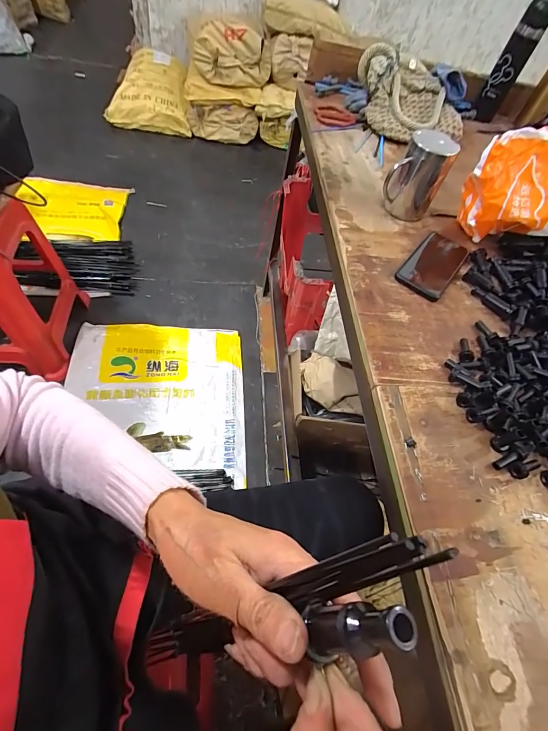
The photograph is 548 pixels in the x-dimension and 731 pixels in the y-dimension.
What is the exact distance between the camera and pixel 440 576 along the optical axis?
32.4cm

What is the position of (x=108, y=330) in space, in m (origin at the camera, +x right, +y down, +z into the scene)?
(-0.576, -0.123, 1.226)

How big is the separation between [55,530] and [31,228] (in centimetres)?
95.1

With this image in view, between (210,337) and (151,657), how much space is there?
3.310ft

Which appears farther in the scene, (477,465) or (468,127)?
(468,127)

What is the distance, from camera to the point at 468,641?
300 millimetres

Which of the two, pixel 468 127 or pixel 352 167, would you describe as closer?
pixel 352 167

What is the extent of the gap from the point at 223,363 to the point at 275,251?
45.5cm

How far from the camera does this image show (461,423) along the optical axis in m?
0.419

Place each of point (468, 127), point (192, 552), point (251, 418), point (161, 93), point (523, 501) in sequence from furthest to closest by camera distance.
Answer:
point (161, 93)
point (251, 418)
point (468, 127)
point (523, 501)
point (192, 552)

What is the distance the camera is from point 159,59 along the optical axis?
76.56 inches

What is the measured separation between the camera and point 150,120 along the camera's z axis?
6.111 ft

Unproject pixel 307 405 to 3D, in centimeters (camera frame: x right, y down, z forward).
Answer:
(9.6, 11.5, 101.6)

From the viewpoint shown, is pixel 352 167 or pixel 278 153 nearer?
pixel 352 167

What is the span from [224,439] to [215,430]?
0.132 ft

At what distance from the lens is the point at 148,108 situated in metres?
1.830

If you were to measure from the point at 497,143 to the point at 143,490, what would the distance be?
2.082 ft

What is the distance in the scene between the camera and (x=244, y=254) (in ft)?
5.285

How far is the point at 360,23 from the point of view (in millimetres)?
1877

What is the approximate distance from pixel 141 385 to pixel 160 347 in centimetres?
15.2

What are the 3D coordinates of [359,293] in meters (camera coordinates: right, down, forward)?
(0.124, -0.105, 0.513)

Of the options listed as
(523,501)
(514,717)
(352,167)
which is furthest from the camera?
(352,167)

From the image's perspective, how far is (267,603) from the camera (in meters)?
0.178
